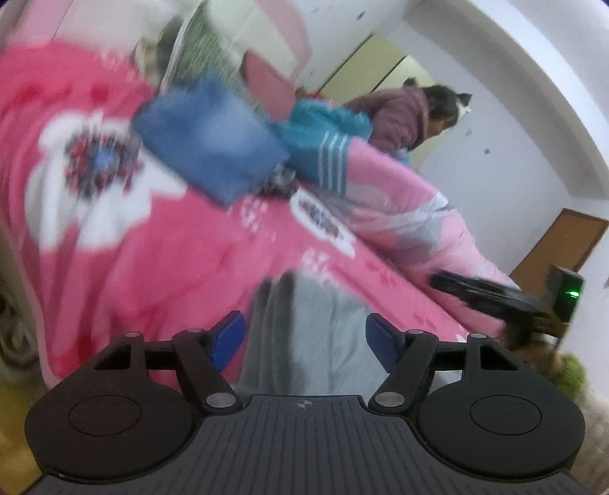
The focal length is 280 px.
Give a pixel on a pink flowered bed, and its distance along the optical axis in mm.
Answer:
[160,259], 202 mm

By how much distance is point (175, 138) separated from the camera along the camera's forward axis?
32.2cm

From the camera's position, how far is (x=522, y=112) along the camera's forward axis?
206.0 centimetres

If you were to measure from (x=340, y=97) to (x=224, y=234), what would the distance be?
7.161 feet

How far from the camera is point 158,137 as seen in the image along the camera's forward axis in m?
0.302

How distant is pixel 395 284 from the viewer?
700mm

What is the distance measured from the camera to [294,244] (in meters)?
0.422

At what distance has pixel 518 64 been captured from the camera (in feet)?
5.788

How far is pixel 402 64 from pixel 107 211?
247.9 centimetres

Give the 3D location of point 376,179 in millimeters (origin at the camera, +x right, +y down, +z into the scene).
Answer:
(190, -193, 742)

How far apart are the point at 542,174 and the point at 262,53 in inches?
116.18

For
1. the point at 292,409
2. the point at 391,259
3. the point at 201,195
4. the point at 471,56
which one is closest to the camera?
the point at 292,409

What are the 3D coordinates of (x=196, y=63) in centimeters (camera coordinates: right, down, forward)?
(-25.2, -43.2, 52.2)

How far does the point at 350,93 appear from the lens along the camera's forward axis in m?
2.050

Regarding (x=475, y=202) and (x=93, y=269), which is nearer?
(x=93, y=269)

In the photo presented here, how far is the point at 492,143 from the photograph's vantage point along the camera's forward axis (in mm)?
2267

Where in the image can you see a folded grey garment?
(305, 335)

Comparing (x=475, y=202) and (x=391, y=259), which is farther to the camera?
(x=475, y=202)

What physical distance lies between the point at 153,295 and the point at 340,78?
7.807ft
